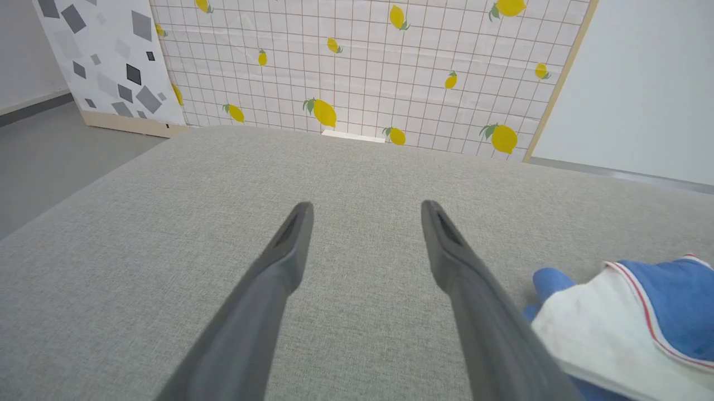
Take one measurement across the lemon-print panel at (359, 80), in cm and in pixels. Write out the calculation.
Actual size ≈ 125.8 cm
Edge pixels: (172, 80), (563, 80)
Size in pixels = 563 - 172 = 391 px
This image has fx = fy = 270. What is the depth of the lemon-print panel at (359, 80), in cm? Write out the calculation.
Depth = focal length × actual size / size in pixels = 270 × 125.8 / 391 = 86.9 cm
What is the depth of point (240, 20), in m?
0.805
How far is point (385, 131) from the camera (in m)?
0.915
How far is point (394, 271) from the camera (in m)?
0.211
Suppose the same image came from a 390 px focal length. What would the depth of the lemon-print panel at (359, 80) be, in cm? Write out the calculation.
Depth = focal length × actual size / size in pixels = 390 × 125.8 / 391 = 125.5 cm
